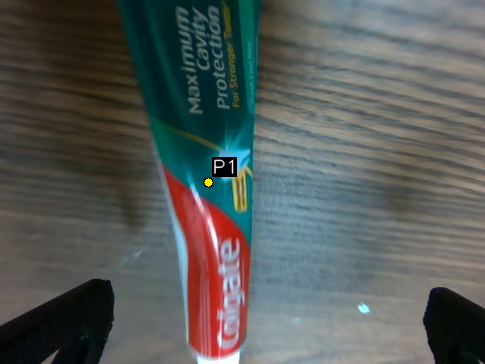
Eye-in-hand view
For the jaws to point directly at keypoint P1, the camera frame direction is up.
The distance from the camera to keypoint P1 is 8 cm.
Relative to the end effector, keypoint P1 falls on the left.
